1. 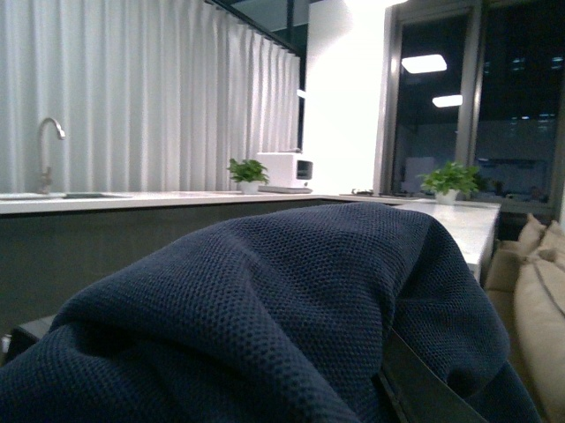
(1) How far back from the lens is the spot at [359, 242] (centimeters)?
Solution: 8.1 centimetres
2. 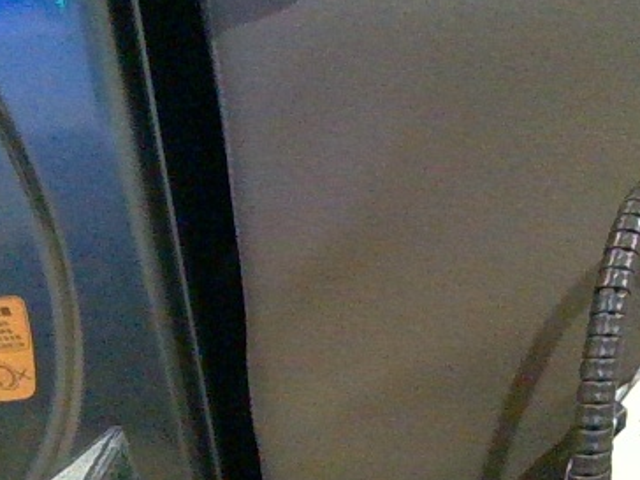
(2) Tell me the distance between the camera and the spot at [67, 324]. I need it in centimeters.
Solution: 33.8 centimetres
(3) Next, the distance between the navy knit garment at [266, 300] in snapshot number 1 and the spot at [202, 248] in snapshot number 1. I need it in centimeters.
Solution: 1.9 centimetres
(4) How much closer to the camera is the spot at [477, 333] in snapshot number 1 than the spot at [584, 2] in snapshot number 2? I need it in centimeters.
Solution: 17.4 centimetres
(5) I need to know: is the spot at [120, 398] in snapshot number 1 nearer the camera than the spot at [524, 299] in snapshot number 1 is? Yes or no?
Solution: yes
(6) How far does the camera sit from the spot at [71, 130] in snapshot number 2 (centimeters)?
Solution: 29.2 centimetres
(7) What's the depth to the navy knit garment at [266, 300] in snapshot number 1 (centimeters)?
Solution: 6.8 centimetres
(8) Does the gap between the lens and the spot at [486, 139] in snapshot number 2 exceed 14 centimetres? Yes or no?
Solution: yes
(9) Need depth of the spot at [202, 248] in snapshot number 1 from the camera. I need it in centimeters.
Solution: 7.6 centimetres
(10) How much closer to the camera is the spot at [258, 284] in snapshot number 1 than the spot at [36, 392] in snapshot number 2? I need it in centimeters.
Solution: 28.9 centimetres
